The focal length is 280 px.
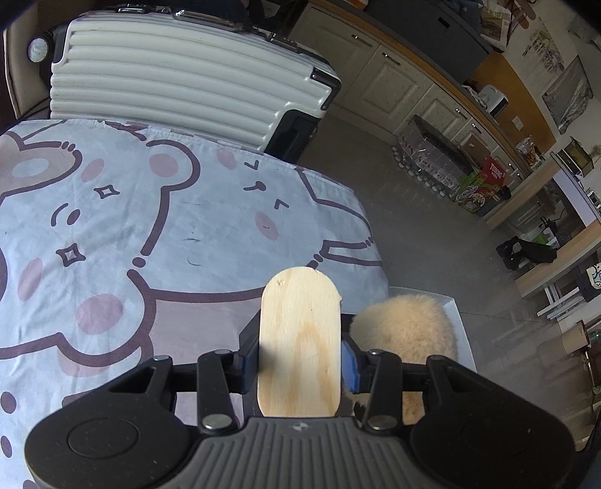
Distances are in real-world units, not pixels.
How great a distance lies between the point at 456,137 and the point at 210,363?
1.75 metres

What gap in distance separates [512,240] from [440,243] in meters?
0.82

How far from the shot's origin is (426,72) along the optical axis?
3.197ft

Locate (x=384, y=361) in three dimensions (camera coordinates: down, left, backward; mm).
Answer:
(31, -31, -94)

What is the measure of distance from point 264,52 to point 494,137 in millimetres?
1680

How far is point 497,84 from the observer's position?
4.456 feet

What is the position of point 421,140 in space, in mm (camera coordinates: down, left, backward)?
(-628, -566, -1112)

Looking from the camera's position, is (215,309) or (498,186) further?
(498,186)

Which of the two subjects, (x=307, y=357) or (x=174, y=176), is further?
(x=174, y=176)

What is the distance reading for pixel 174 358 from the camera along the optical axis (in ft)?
0.76

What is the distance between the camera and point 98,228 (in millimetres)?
254

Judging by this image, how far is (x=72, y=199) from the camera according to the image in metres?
0.25

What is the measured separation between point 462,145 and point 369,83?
70.8 cm

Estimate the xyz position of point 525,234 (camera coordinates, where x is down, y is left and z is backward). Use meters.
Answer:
(-0.390, -2.151, -2.018)

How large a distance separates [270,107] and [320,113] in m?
0.08

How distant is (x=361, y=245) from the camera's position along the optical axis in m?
0.45

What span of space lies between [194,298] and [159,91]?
0.32m

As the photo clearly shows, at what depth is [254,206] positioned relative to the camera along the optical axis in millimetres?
384

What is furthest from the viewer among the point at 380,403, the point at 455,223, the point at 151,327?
the point at 455,223

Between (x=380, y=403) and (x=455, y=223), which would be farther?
(x=455, y=223)

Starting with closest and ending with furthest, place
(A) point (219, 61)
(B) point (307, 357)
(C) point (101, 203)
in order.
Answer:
(B) point (307, 357) → (C) point (101, 203) → (A) point (219, 61)

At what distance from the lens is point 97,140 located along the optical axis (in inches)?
11.92

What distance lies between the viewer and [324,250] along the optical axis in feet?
1.32
